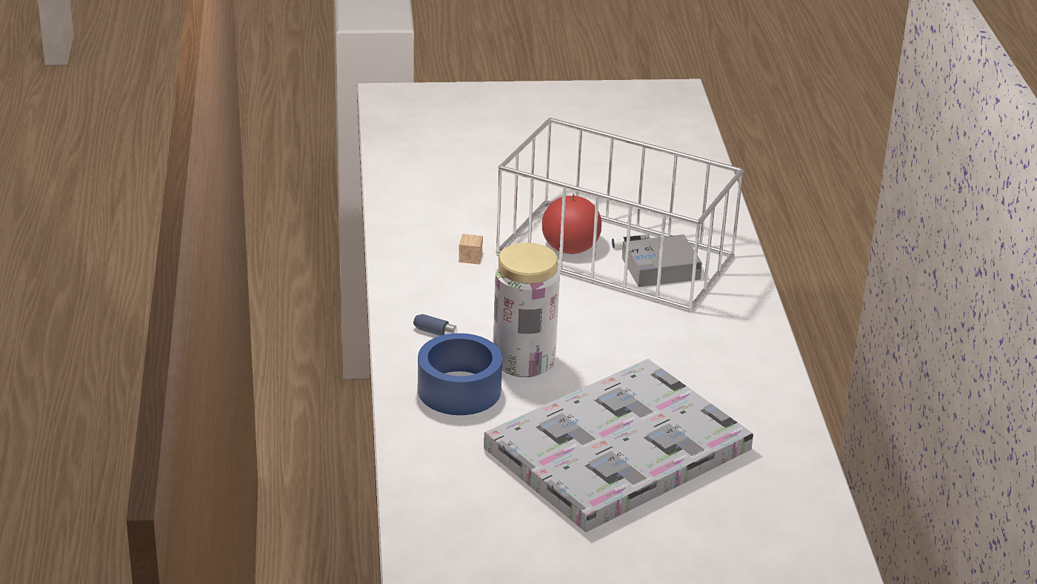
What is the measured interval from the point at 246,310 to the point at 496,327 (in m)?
0.846

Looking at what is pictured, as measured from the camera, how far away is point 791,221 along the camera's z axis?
418.2cm

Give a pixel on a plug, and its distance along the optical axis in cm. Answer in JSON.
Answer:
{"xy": [434, 324], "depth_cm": 242.0}

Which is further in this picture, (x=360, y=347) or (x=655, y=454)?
(x=360, y=347)

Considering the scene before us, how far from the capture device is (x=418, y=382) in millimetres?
2319

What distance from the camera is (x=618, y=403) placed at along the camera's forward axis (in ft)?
7.496

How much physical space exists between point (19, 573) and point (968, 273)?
1572 mm

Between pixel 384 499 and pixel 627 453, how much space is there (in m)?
0.277

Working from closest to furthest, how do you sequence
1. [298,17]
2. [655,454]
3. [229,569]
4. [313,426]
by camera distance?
[655,454] → [229,569] → [313,426] → [298,17]

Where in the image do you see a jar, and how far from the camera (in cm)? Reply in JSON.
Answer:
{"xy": [527, 308], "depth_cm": 230.2}

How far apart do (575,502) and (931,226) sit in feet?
3.321

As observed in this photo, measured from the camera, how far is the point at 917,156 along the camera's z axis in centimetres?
298.0

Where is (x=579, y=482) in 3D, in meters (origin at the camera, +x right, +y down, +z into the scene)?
(0.067, 0.208, 2.162)

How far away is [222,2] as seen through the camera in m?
2.591

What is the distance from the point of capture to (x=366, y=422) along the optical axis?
11.637ft

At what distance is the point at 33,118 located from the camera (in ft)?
14.598

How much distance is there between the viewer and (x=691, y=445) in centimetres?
222.4

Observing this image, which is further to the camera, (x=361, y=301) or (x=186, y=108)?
(x=361, y=301)

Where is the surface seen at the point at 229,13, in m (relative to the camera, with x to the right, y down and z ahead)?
(-0.407, -0.393, 2.782)
